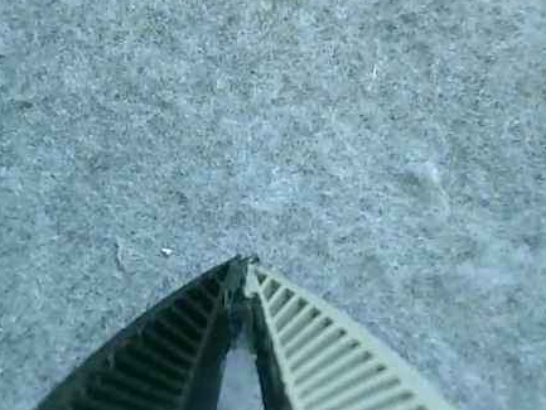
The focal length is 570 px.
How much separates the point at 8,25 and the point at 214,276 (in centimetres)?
10.8

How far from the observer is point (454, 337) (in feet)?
0.519

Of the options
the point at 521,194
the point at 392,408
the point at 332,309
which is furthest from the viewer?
the point at 521,194

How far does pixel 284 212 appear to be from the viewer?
162 millimetres

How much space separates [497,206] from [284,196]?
5.9cm

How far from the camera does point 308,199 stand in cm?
16.1

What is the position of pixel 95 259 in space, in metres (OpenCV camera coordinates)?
(-0.052, 0.016, 0.168)

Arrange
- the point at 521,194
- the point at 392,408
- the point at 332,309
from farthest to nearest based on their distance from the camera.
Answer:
the point at 521,194
the point at 332,309
the point at 392,408

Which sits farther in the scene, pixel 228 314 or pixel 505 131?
pixel 505 131

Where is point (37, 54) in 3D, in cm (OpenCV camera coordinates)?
(-7.1, -4.5, 17.0)

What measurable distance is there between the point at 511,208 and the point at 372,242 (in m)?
0.039

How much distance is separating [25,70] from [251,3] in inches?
2.78

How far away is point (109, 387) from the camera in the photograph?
90 millimetres

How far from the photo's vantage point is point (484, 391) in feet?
0.516

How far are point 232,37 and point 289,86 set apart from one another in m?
0.022

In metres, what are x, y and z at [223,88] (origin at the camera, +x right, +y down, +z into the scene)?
(-0.014, -0.034, 0.164)

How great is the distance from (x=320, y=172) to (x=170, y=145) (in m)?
0.044

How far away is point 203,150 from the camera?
6.49 inches

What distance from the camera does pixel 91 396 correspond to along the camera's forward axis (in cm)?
8.7

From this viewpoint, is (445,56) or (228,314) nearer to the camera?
(228,314)

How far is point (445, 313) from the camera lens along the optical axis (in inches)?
6.23

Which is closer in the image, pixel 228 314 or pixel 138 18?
pixel 228 314

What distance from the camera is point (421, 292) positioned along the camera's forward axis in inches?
6.26
